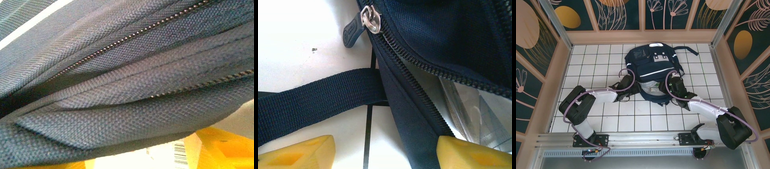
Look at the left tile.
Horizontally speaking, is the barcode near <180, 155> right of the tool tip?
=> Yes.
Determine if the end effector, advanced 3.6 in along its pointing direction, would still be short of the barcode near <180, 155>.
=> No.
